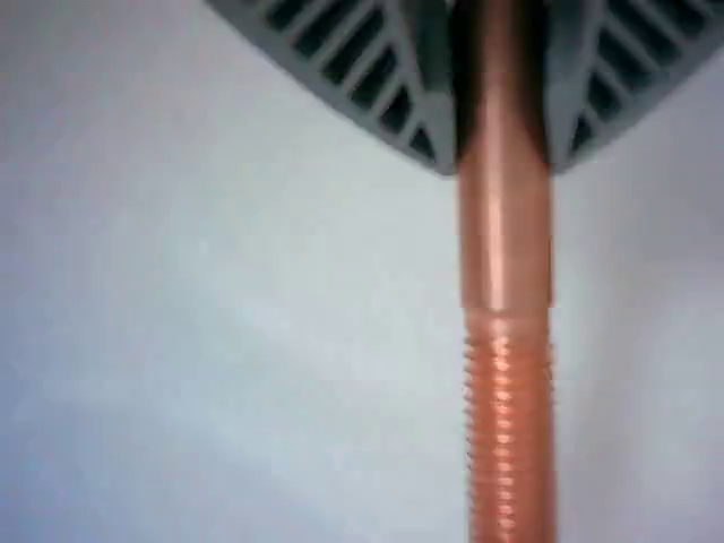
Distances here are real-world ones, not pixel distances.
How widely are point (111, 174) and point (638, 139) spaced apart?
0.151 metres

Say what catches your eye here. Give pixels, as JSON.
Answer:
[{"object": "bolt", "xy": [507, 339]}]

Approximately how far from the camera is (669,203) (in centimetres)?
15.1

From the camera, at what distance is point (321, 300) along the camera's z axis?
0.167 metres

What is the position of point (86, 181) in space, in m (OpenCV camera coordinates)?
(-0.078, -0.025, 0.153)

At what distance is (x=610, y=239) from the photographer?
0.156 metres

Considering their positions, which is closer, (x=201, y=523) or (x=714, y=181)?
(x=714, y=181)

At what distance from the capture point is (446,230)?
0.511 ft

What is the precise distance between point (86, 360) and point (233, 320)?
5.6 centimetres

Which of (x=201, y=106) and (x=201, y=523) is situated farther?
(x=201, y=523)

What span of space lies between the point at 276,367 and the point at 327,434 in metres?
0.035

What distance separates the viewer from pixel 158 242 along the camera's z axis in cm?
16.1

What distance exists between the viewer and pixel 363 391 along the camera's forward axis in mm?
182

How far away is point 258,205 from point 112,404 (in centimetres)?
9.6

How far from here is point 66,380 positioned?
0.184 m

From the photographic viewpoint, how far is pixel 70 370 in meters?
0.182

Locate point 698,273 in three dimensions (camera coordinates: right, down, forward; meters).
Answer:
(0.108, 0.003, 0.160)
